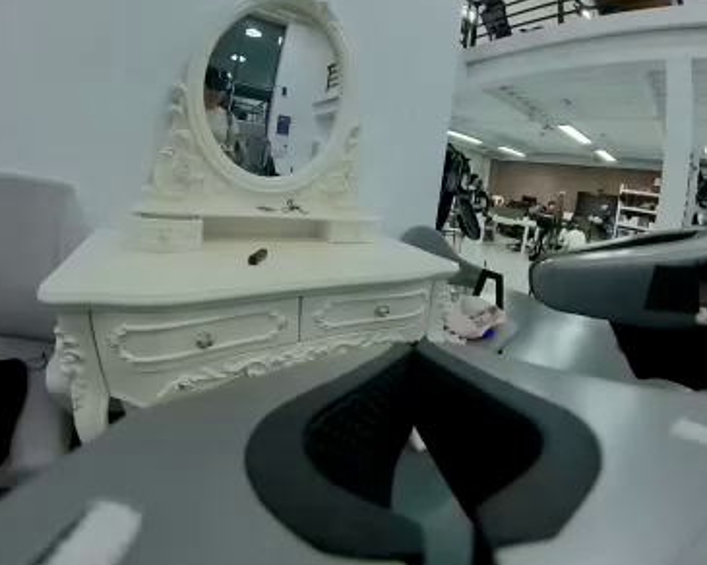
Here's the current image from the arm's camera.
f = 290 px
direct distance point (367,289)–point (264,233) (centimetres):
40
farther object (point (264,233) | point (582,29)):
point (582,29)
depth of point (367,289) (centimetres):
72
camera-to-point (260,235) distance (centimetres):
92
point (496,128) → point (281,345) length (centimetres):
458
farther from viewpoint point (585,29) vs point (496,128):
point (496,128)
